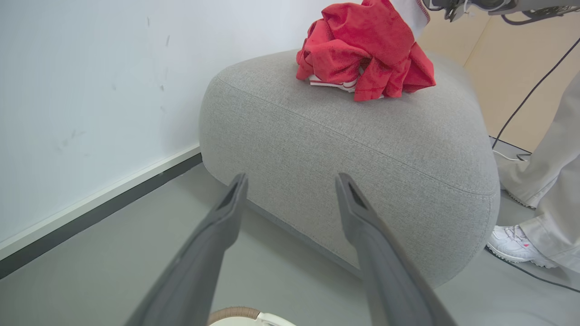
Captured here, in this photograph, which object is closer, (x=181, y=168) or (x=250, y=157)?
(x=250, y=157)

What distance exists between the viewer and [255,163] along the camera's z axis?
0.401 meters

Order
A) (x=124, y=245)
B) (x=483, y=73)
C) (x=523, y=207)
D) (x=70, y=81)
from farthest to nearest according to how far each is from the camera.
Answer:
(x=483, y=73)
(x=523, y=207)
(x=124, y=245)
(x=70, y=81)

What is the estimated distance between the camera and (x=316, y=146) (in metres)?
0.340

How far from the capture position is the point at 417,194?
0.298 metres

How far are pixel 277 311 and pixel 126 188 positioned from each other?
43.2cm

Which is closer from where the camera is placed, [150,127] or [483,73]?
[150,127]

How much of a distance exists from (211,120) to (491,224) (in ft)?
1.560

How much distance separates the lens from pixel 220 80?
15.77 inches

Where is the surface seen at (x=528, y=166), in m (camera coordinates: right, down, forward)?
(0.835, -0.022, 0.732)

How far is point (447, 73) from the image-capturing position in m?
0.567

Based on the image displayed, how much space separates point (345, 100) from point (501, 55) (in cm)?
127.5

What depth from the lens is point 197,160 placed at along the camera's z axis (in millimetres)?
651

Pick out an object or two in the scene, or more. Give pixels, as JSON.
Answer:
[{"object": "cable", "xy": [537, 84]}]

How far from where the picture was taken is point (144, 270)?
16.37 inches

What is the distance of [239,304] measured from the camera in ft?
1.341

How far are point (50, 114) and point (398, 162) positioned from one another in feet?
1.792

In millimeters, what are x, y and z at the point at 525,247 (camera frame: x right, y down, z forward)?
(626, 202, 553)
